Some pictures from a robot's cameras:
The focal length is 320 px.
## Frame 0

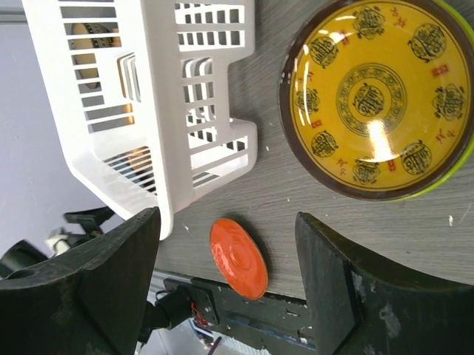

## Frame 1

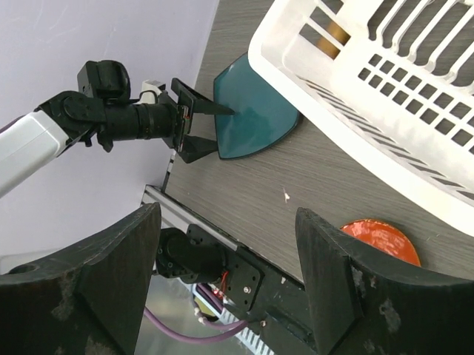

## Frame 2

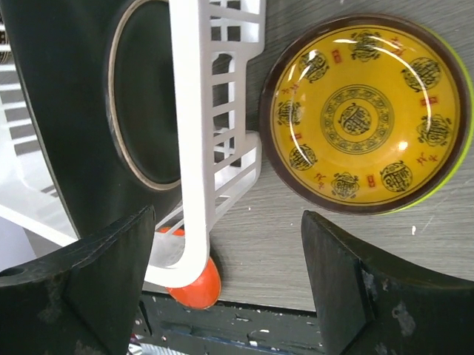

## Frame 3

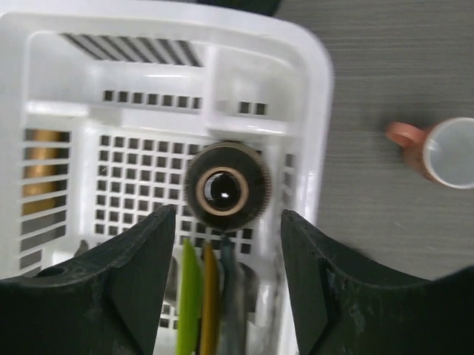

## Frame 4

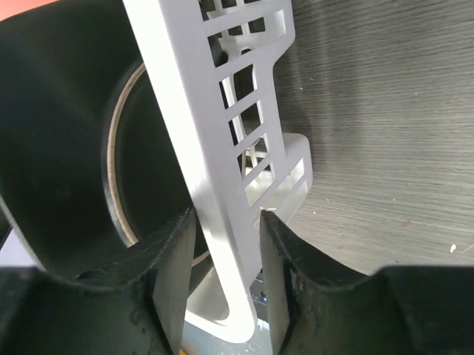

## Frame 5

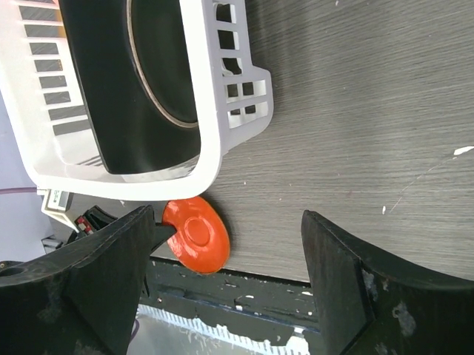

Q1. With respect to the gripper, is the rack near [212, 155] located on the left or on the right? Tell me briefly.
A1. I'd say left.

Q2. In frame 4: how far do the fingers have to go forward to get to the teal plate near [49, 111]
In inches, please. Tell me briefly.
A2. The teal plate near [49, 111] is 0.6 in ahead.

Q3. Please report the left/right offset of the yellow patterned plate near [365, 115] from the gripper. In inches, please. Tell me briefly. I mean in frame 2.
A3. Roughly 4.1 in to the right for the yellow patterned plate near [365, 115].

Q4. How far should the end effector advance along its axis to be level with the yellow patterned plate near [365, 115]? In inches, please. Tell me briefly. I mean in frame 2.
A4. Around 4.4 in to go.

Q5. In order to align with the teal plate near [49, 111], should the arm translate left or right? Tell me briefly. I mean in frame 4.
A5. Left!

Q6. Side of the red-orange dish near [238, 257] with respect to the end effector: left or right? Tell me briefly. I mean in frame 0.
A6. The red-orange dish near [238, 257]? right.

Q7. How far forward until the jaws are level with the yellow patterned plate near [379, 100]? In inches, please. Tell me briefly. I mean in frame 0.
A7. About 4.4 in along the axis.

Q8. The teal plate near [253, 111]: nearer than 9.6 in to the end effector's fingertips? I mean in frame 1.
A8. no

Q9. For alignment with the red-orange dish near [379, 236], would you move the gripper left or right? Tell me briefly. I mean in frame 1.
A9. The red-orange dish near [379, 236]? right.

